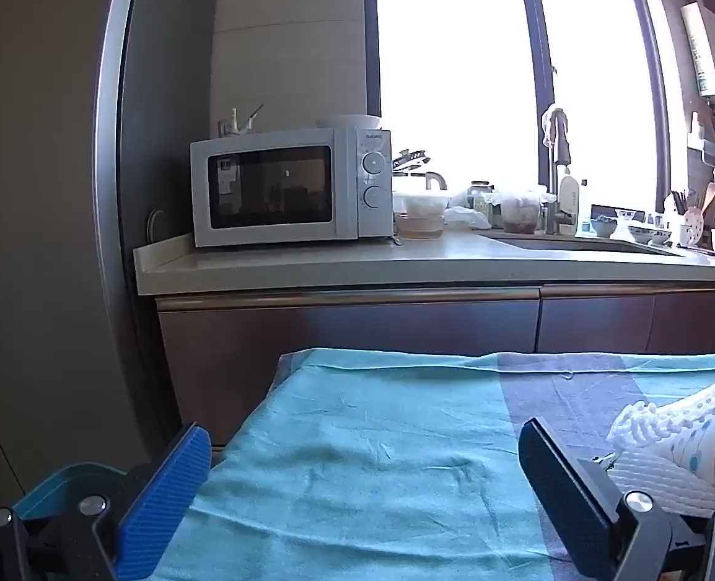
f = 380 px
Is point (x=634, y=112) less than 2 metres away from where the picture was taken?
Yep

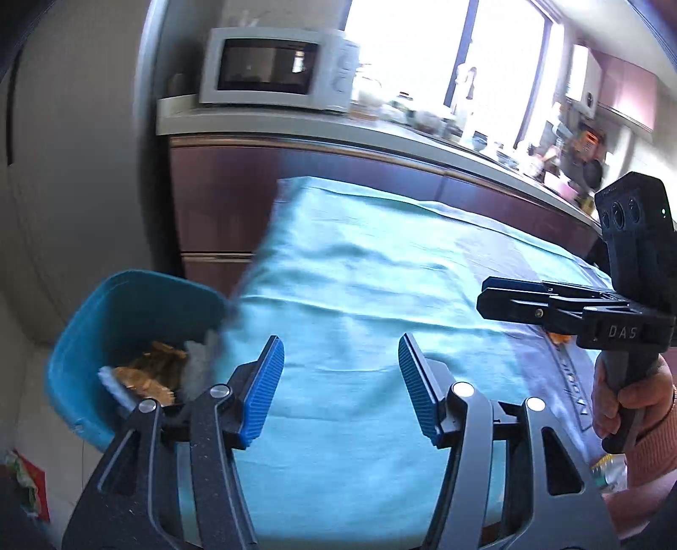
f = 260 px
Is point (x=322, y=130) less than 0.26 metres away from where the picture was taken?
Nope

